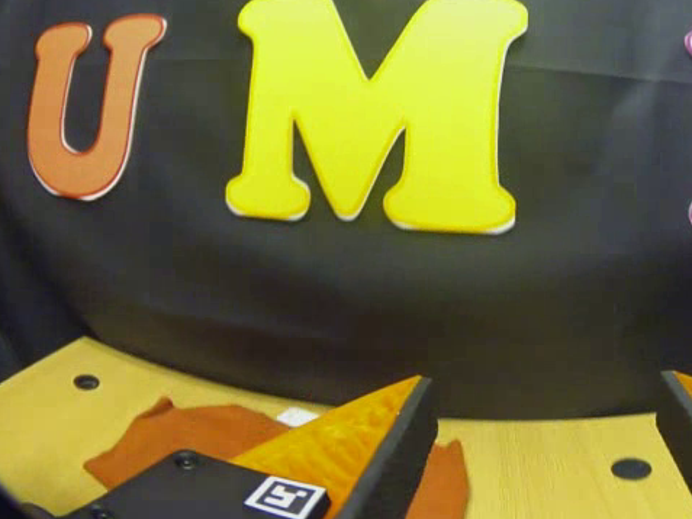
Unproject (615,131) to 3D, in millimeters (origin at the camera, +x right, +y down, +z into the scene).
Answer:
(220, -120, 323)

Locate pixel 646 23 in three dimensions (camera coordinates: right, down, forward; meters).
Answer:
(0.236, -0.223, 0.279)

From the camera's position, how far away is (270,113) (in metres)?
0.404

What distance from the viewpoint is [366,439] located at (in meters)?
0.111

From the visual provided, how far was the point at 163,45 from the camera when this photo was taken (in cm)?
41.0

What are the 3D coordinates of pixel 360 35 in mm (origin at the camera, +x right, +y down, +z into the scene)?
(-1, -211, 359)

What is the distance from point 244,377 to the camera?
21.54 inches

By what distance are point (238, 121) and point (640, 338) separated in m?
0.461

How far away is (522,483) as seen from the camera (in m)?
0.429

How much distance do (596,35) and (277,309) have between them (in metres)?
0.418

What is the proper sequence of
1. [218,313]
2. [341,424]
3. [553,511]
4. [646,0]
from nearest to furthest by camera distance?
[341,424], [646,0], [553,511], [218,313]

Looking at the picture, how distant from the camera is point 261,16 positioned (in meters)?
0.376

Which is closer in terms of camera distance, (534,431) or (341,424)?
(341,424)

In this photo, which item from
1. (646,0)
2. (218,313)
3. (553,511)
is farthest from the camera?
(218,313)

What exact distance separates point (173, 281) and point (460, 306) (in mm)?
311

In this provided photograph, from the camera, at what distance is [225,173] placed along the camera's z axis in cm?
43.6

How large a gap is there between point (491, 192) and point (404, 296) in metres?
0.139

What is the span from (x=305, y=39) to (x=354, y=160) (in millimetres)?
130

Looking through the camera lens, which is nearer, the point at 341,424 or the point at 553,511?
the point at 341,424

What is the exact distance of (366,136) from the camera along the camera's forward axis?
0.385m

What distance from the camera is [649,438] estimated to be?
17.61 inches

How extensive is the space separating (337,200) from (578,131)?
221 millimetres

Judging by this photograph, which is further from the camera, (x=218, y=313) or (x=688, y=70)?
(x=218, y=313)
